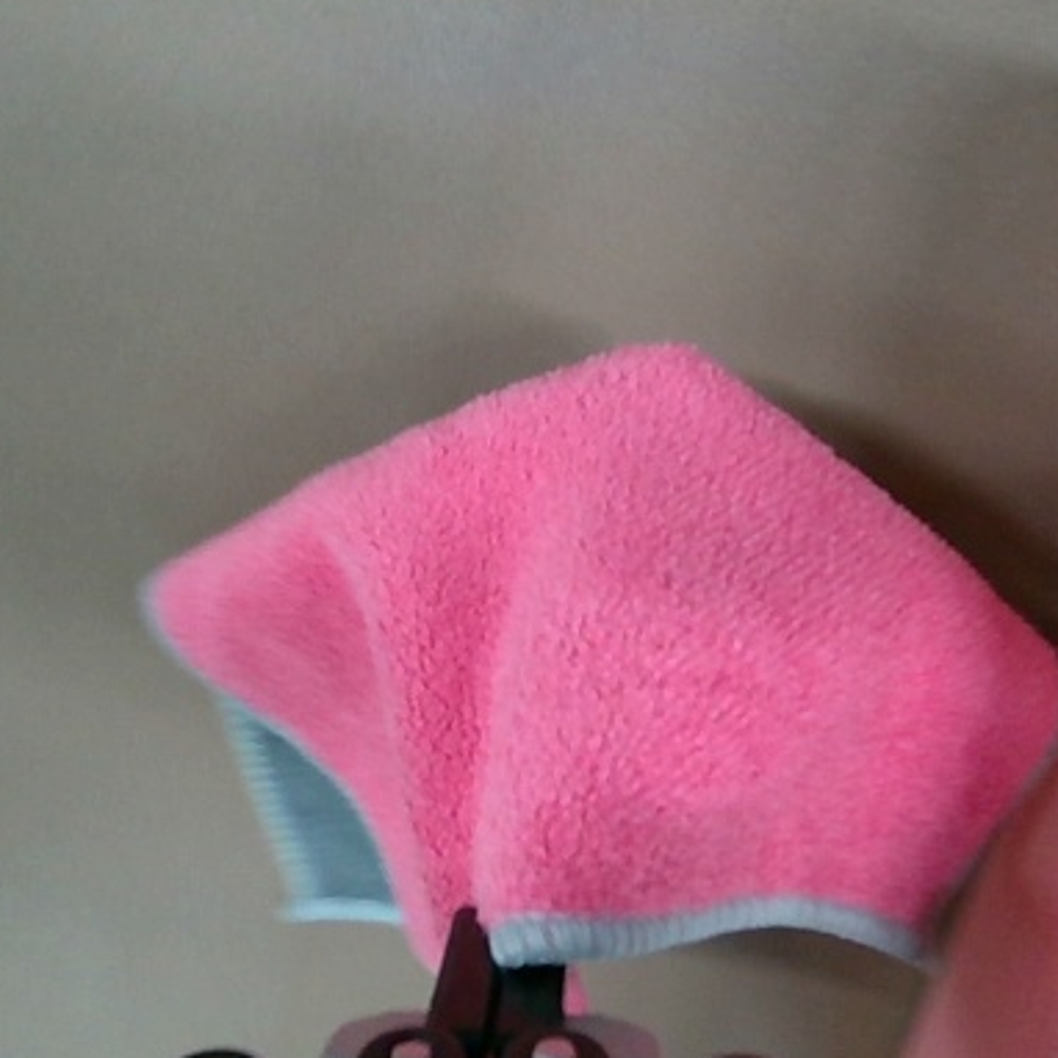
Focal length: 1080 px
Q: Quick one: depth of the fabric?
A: About 155 millimetres
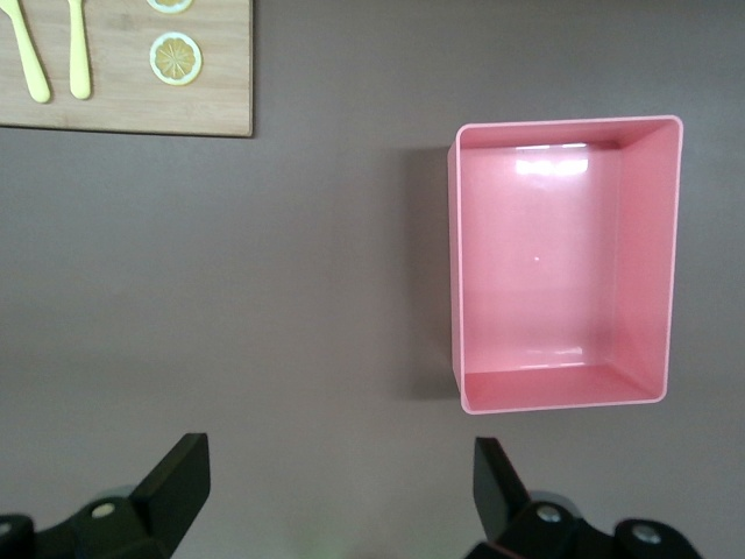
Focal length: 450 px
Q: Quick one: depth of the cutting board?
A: About 539 millimetres
